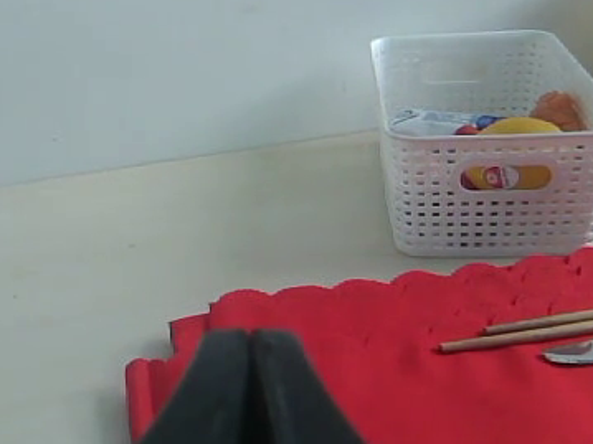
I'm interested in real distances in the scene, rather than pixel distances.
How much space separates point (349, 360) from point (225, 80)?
1.042 feet

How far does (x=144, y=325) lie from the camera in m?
0.49

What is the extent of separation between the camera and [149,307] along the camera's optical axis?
0.51 metres

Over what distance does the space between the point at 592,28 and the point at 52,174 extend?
19.83 inches

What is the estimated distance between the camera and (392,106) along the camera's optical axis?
0.69m

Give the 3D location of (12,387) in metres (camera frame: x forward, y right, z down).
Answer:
(0.448, -0.157, 0.091)

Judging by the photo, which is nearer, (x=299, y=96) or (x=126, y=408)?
(x=126, y=408)

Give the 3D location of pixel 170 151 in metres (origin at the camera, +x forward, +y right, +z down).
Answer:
(0.694, -0.109, -0.061)

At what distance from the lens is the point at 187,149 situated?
0.70 metres

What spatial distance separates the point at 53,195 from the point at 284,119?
0.686ft

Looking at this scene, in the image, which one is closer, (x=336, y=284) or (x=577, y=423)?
(x=577, y=423)

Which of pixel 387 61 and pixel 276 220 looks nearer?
pixel 276 220

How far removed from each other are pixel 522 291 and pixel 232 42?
315 mm

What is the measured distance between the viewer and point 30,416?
0.43 meters

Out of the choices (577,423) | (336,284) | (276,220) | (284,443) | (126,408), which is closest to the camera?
(284,443)

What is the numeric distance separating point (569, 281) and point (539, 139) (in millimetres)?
86

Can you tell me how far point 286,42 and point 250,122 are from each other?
77mm

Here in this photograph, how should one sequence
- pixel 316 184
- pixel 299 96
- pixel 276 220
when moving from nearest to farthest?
pixel 276 220, pixel 316 184, pixel 299 96

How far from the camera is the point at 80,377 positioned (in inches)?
17.84

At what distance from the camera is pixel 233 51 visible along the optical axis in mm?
667

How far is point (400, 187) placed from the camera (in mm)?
525

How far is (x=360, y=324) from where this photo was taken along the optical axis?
1.538ft

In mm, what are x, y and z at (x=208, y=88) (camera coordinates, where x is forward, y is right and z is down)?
(676, -74, -113)
